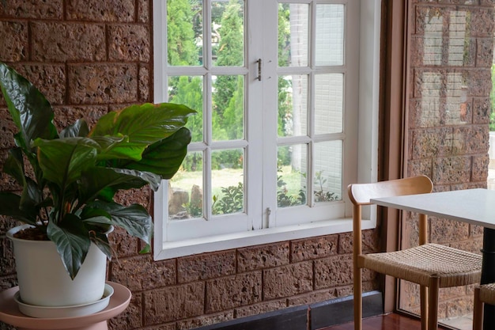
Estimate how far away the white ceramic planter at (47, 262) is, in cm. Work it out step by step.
Edge pixels: (14, 264), (107, 264)
Real size ≈ 29.5 cm
Size in pixels = 107 - 14 = 93 px
Focal length ≈ 760 px
Distance from the camera = focal length * real size / size in pixels = 760 * 29.5 / 93 = 241.1 cm
